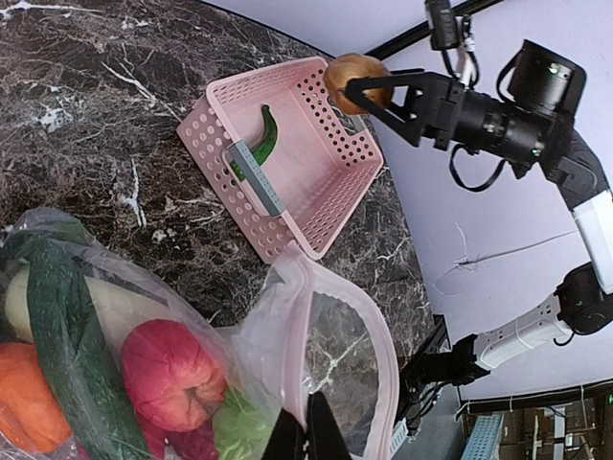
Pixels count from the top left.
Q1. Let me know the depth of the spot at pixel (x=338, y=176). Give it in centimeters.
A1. 55.9 centimetres

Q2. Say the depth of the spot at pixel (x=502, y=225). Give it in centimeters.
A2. 68.0 centimetres

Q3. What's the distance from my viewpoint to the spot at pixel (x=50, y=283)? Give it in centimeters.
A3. 15.2 centimetres

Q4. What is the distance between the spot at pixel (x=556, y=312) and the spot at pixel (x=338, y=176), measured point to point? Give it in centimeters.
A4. 43.0 centimetres

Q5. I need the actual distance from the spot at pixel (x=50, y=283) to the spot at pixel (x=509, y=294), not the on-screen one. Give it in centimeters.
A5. 85.8 centimetres

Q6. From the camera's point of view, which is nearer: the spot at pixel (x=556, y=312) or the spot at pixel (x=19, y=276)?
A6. the spot at pixel (x=19, y=276)

